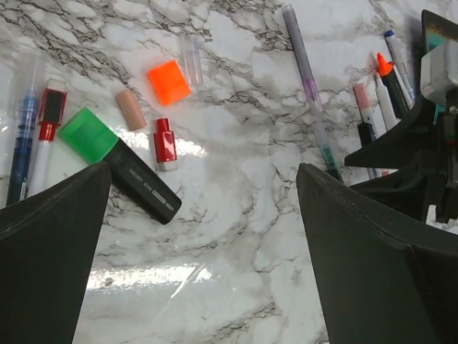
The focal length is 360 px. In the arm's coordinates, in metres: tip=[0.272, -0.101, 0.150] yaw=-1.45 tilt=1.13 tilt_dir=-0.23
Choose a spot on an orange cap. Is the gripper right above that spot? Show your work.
Orange cap: pixel (167, 80)
Going straight down, the gripper lands at: (99, 174)
Gap right in the image ≈ 0.046 m
Gap up in the image ≈ 0.072 m
Image right, in the arm's axes = (cos(yaw), sin(yaw)) = (cos(-1.45), sin(-1.45)) = (0.121, -0.993)
Image up, in the arm's axes = (-sin(yaw), cos(yaw)) = (0.993, 0.121)
Move = gap right * image right + gap up * image up = 0.046 * (0.121, -0.993) + 0.072 * (0.993, 0.121) = (0.077, -0.037) m
New position = tip + move = (0.272, -0.101) + (0.077, -0.037) = (0.349, -0.138) m
Distance to move = sqrt(0.077^2 + (-0.037)^2) = 0.085 m
Lined up (within 0.02 m)? 0.085 >= 0.02, so no
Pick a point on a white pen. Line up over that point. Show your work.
White pen: pixel (395, 48)
Going straight down, the gripper lands at: (99, 174)
Gap right in the image ≈ 0.395 m
Gap up in the image ≈ 0.173 m
Image right, in the arm's axes = (cos(yaw), sin(yaw)) = (cos(-1.45), sin(-1.45)) = (0.121, -0.993)
Image up, in the arm's axes = (-sin(yaw), cos(yaw)) = (0.993, 0.121)
Move = gap right * image right + gap up * image up = 0.395 * (0.121, -0.993) + 0.173 * (0.993, 0.121) = (0.220, -0.371) m
New position = tip + move = (0.272, -0.101) + (0.220, -0.371) = (0.492, -0.472) m
Distance to move = sqrt(0.220^2 + (-0.371)^2) = 0.431 m
Already lined up (within 0.02 m)? 0.431 >= 0.02, so no
